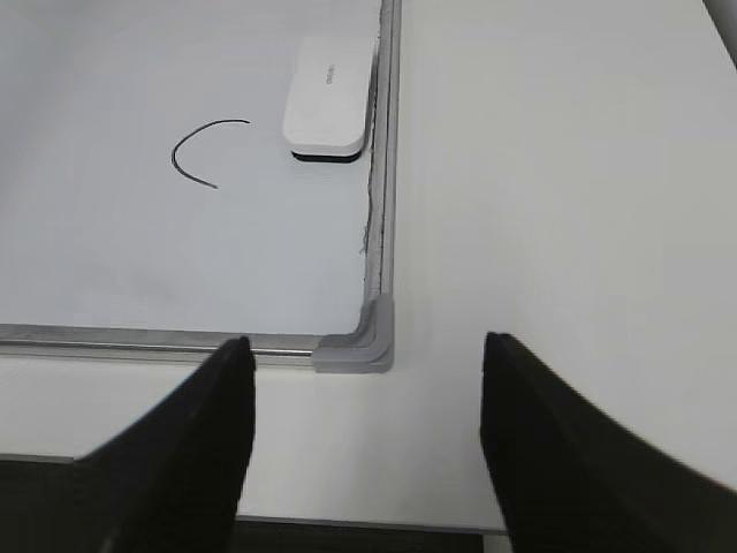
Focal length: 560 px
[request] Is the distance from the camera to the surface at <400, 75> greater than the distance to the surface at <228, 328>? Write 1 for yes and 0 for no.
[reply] 1
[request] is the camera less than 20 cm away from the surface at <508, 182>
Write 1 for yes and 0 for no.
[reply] 0
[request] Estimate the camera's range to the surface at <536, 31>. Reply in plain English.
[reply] That's 51.8 cm.
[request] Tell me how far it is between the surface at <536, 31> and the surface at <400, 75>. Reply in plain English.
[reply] The distance is about 13.6 cm.
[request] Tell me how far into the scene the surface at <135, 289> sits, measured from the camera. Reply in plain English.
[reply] I'd say 36.7 cm.
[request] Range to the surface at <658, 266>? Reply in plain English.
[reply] Close to 36.3 cm.
